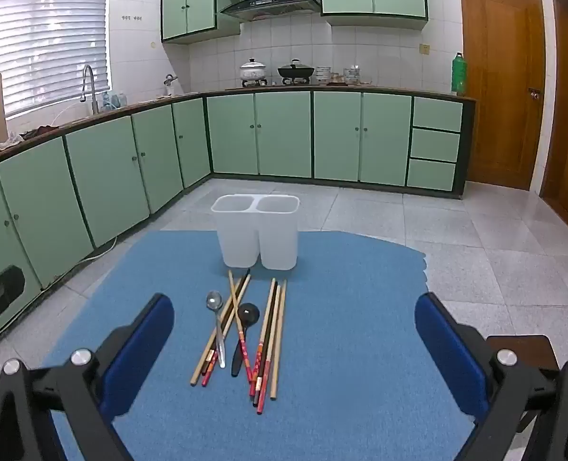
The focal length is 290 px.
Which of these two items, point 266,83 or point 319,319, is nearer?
point 319,319

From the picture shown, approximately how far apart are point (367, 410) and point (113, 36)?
2722 mm

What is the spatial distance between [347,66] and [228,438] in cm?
264.9

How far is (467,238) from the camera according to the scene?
1.506 metres

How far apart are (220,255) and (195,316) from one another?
175 mm

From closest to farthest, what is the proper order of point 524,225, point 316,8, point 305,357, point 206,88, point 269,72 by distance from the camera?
point 305,357
point 524,225
point 316,8
point 269,72
point 206,88

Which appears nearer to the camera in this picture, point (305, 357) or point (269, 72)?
point (305, 357)

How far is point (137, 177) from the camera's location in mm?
1688

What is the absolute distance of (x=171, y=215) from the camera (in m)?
1.954

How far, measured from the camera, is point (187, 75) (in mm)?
2677

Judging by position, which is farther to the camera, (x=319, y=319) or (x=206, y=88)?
(x=206, y=88)

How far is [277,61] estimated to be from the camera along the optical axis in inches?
94.31

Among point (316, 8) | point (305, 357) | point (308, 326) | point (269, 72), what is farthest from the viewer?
point (269, 72)

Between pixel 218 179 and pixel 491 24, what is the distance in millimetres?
2900

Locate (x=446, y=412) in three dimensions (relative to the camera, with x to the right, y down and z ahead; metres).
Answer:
(0.195, 0.228, 0.265)

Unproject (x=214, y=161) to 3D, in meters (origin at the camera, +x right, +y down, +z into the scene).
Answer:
(-0.628, -0.615, 2.532)

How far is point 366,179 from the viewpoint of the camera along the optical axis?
84.76 inches

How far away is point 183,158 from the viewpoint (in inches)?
84.40

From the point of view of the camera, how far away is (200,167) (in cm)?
238.8

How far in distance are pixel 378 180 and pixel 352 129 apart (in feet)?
1.427

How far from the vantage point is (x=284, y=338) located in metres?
0.404

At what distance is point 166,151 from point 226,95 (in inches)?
27.69

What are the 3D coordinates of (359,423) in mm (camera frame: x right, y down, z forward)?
(85, 227, 277)
